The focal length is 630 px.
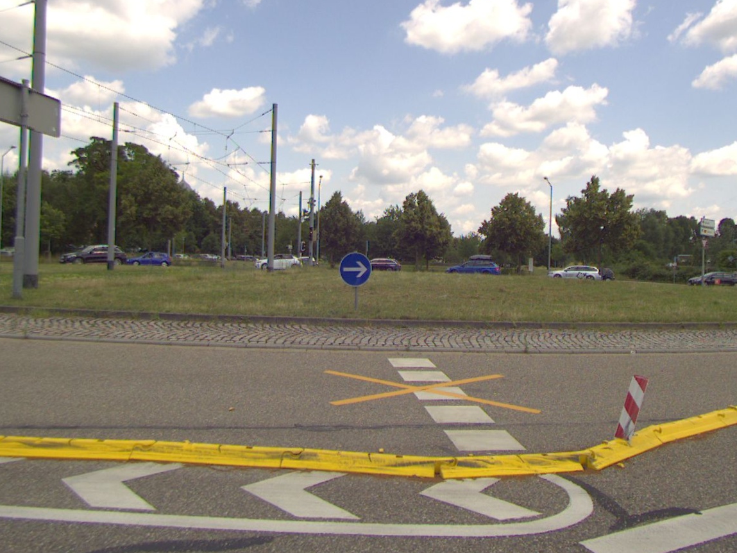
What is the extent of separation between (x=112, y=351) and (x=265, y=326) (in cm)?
239

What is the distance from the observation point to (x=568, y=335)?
9399 millimetres

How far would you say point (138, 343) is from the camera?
8032 millimetres

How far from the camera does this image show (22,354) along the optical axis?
23.3ft

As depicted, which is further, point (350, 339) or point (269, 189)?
point (269, 189)

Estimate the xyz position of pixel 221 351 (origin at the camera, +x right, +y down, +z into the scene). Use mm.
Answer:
(-1775, 875, 7683)

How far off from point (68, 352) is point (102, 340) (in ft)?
2.84

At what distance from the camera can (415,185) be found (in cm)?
7344

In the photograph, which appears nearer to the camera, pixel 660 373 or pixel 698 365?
pixel 660 373

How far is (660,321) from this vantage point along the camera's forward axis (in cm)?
1164

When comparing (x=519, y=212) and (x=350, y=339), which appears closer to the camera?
(x=350, y=339)

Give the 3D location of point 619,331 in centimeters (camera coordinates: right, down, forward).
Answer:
(392, 82, 987)

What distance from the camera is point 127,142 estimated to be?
7261 cm

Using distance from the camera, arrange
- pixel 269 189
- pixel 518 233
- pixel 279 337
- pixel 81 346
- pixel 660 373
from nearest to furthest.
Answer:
pixel 660 373 → pixel 81 346 → pixel 279 337 → pixel 269 189 → pixel 518 233

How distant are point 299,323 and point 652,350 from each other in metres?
5.05

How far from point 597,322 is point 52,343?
332 inches

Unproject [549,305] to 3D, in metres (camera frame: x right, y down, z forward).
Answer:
(3.47, 0.53, 12.12)

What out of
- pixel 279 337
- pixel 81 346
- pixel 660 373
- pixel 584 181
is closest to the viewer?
pixel 660 373

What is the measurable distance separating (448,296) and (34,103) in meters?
9.13

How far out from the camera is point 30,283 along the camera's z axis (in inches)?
604

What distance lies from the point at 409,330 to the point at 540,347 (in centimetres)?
189

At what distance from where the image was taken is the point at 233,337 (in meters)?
8.45

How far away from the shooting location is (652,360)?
7.89 m
